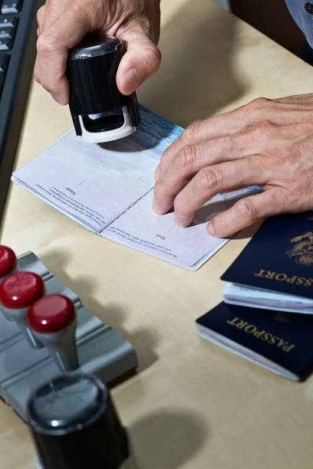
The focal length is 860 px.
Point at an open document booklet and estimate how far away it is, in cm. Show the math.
Pixel: (123, 191)
Edges: (40, 155), (226, 240)
Apparent size = sqrt((226 - 40)^2 + (240 - 155)^2) = 205 px
Actual size: about 16.2 cm
Depth = focal length * actual size / apparent size = 860 * 16.2 / 205 = 68.0 cm
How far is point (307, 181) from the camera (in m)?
0.632
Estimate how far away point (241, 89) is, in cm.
76.5
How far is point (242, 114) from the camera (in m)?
0.674
